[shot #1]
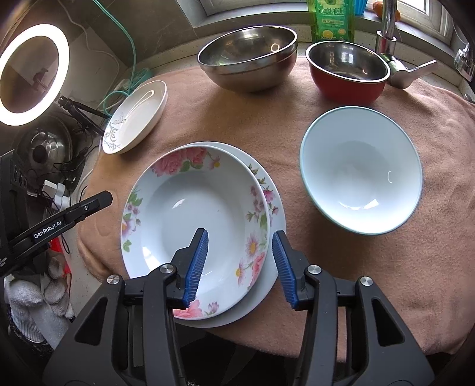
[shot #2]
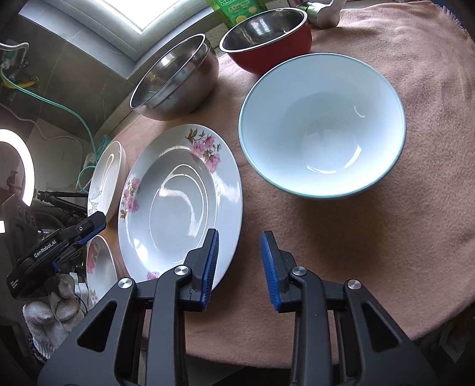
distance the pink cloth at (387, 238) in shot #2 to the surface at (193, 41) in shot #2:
32.7 cm.
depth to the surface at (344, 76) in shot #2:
10.0 cm.
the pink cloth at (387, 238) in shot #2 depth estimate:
10.3 cm.
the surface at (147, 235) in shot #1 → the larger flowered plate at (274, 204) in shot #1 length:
15.1 cm.
